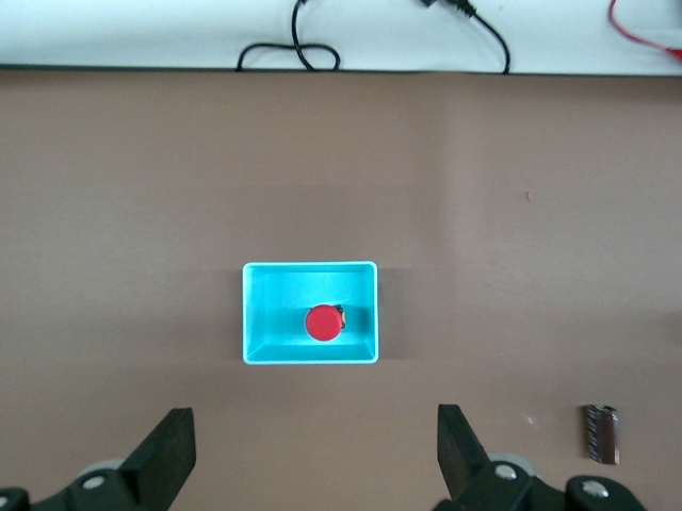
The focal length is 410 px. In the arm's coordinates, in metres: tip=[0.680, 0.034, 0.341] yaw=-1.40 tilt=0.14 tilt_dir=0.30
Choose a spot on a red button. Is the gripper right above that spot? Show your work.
Red button: at (325, 318)
Going straight down, the gripper lands at: (340, 332)
Error right in the image ≈ -0.015 m
Error up in the image ≈ 0.015 m
Image right, in the arm's axes = (cos(yaw), sin(yaw)) = (cos(-1.40), sin(-1.40)) = (0.170, -0.985)
Image up, in the arm's axes = (-sin(yaw), cos(yaw)) = (0.985, 0.170)
Move = error right · image right + error up · image up = -0.015 · (0.170, -0.985) + 0.015 · (0.985, 0.170) = (0.012, 0.017) m
New position = tip + move = (0.680, 0.034) + (0.012, 0.017) = (0.692, 0.051) m
Length of the move = √(0.012² + 0.017²) = 0.021 m
Lined up (within 0.02 m)? 0.021 ≥ 0.02, so no
